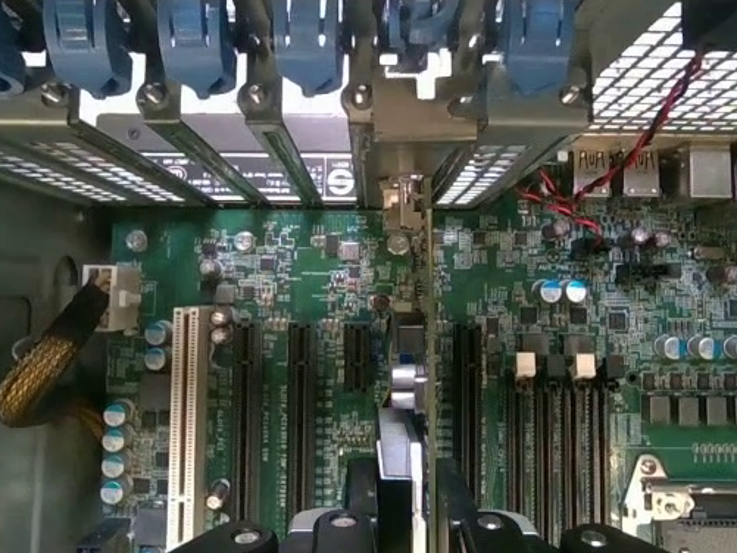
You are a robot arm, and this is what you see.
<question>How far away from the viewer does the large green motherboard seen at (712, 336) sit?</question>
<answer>22.1 cm</answer>
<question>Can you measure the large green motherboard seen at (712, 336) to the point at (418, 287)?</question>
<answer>11.3 cm</answer>
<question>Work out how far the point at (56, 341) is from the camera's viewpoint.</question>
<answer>15.5 cm</answer>
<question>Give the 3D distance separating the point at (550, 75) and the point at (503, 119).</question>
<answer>1.2 cm</answer>
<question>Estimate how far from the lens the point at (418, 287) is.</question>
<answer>22.2 cm</answer>
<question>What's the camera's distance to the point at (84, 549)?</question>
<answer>19.4 cm</answer>
